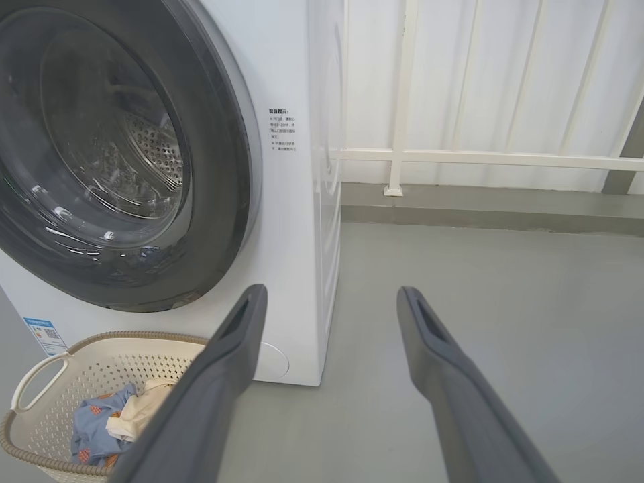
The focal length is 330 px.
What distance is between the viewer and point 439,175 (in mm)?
1312

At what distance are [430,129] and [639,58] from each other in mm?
624

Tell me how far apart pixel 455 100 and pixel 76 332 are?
4.006 feet

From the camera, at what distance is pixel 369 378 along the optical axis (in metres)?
0.612

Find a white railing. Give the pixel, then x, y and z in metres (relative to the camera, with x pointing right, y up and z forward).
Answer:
(529,159), at (0.708, 0.280, 1.120)

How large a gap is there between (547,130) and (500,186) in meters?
0.258

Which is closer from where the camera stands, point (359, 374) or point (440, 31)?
point (359, 374)

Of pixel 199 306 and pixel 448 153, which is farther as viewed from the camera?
pixel 448 153

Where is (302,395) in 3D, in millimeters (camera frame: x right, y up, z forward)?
(-33, -271, 584)

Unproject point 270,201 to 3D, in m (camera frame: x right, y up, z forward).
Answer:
(-0.063, 0.049, 0.408)

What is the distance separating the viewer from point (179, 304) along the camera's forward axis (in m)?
0.451

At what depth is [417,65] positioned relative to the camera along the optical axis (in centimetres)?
108.2

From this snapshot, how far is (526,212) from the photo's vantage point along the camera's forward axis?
3.568 ft

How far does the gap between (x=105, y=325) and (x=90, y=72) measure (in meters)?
0.400

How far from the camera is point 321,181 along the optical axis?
443 millimetres

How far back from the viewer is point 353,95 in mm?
1128

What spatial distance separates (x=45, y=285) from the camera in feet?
1.765

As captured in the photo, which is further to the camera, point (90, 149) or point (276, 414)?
point (276, 414)
